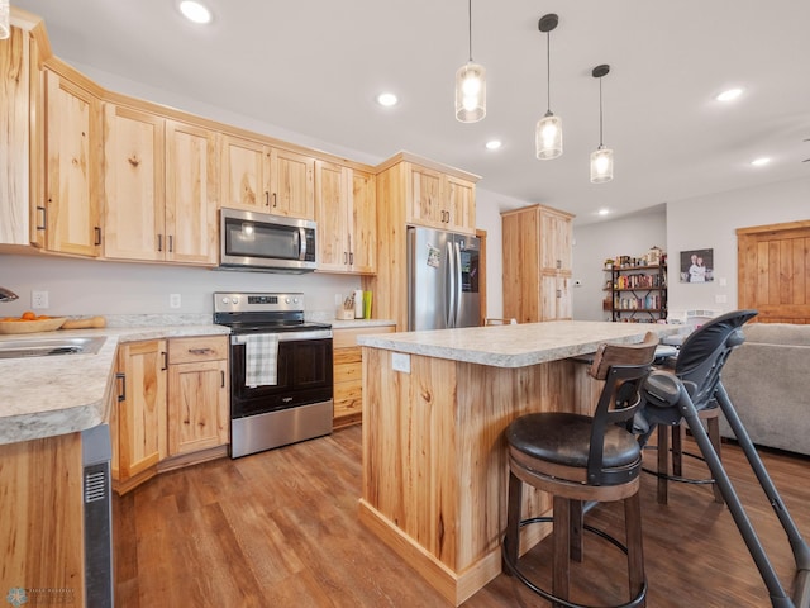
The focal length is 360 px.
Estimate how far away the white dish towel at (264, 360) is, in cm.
255.7
